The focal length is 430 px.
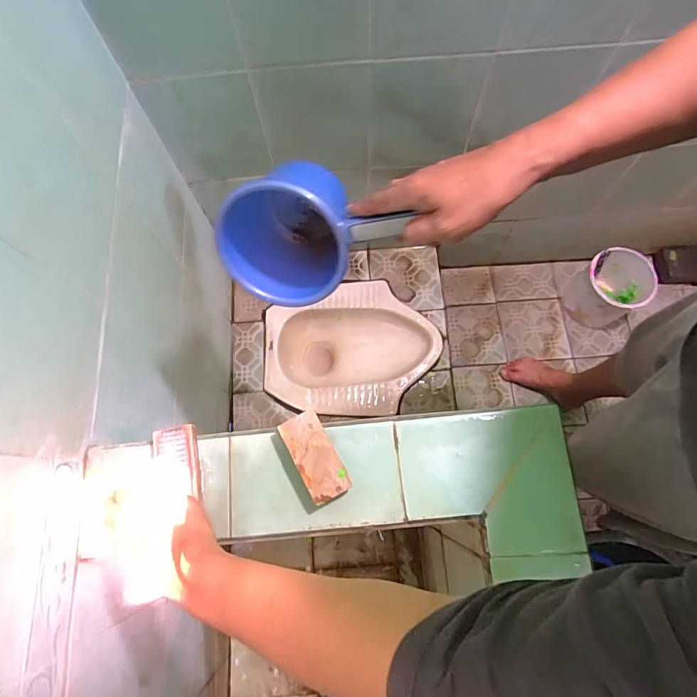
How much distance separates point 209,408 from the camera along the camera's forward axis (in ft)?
3.345

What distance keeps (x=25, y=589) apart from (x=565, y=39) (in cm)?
103.1

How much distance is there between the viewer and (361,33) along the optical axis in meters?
0.676

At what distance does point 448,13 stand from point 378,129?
0.242 m

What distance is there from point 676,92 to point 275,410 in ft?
3.328

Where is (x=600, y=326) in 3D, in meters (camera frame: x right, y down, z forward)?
(0.811, -0.070, 1.390)

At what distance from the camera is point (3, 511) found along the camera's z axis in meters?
0.407

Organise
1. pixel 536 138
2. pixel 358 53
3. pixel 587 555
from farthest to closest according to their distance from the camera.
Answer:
pixel 358 53 > pixel 587 555 > pixel 536 138

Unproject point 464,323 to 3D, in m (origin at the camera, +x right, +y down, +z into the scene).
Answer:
(0.376, -0.082, 1.406)

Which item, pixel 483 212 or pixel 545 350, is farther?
pixel 545 350

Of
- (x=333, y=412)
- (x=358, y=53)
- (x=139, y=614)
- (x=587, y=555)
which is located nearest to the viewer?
(x=587, y=555)

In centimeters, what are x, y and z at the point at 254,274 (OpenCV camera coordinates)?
(-11.3, -9.0, 52.1)

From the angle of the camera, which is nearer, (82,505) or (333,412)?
(82,505)

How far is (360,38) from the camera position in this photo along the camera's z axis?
2.241ft

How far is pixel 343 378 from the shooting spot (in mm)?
1330

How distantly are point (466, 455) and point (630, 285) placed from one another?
1.119 m

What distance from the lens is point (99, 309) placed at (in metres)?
0.595

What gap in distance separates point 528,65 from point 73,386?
0.854 m

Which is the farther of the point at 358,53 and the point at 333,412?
the point at 333,412

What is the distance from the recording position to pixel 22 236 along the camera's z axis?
46.3cm

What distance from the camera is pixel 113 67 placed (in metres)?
0.723

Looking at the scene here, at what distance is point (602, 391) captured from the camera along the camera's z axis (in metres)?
1.141

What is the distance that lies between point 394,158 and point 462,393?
721mm
